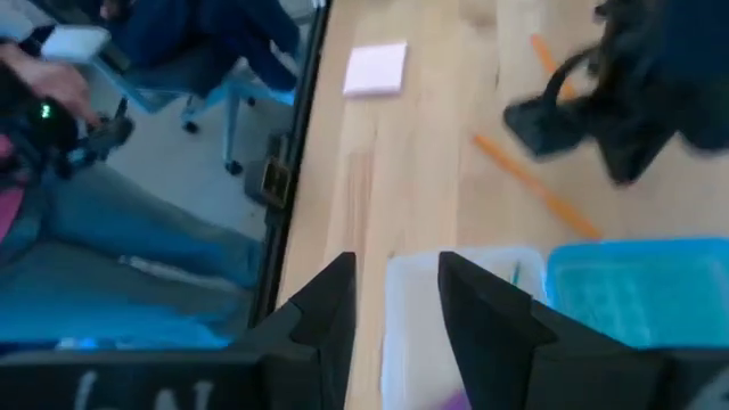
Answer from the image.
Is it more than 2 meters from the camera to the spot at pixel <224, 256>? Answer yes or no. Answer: No.
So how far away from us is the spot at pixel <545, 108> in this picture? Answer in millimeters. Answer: 253 millimeters.
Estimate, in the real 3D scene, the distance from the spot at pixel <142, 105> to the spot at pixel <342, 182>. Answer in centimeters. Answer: 113.4 centimeters.
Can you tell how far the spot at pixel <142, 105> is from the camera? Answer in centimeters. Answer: 124.9 centimeters.
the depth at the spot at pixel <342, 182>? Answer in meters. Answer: 0.430 meters.
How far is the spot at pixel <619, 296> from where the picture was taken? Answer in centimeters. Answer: 30.2 centimeters.
